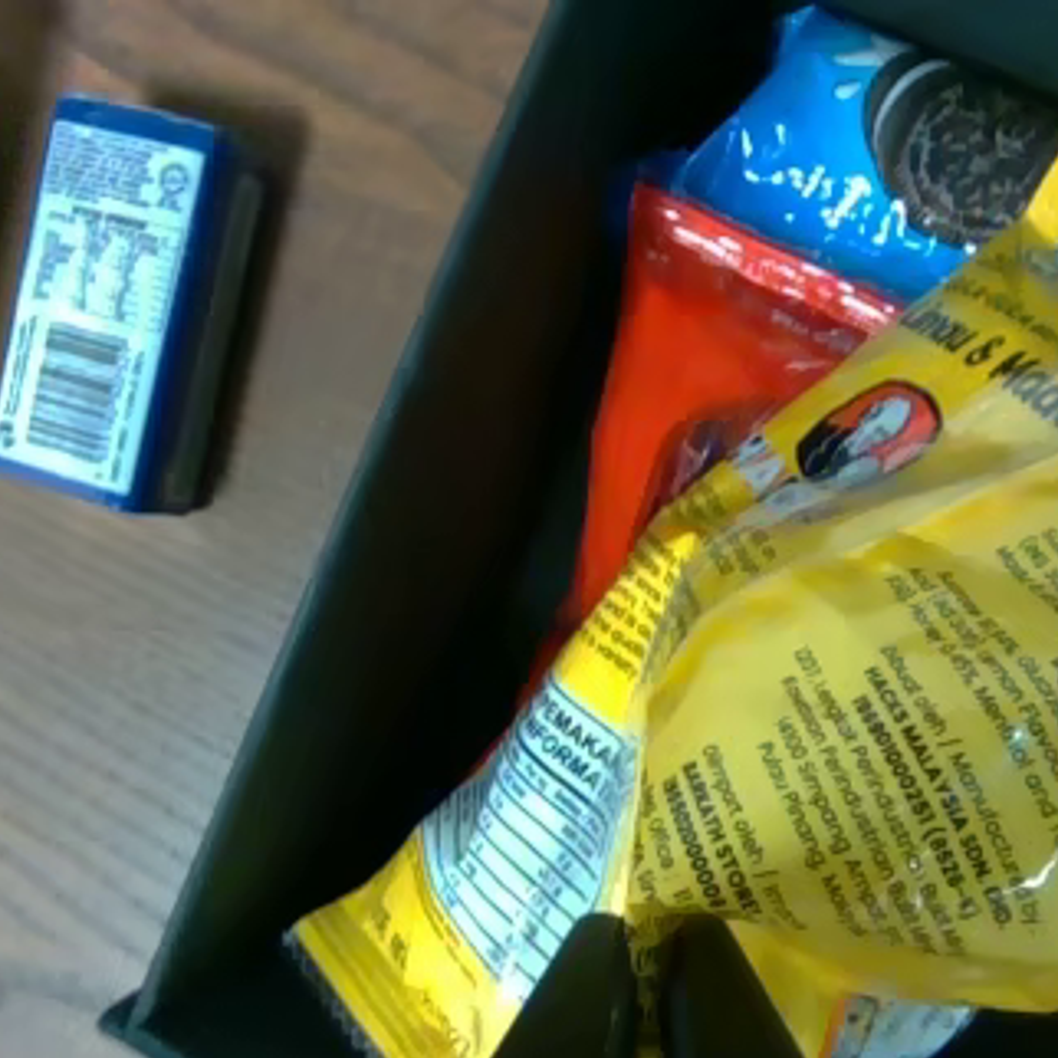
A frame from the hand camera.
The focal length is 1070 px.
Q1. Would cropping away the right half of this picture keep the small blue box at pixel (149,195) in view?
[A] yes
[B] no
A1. A

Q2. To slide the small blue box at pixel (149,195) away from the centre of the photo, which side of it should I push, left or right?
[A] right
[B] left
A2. A

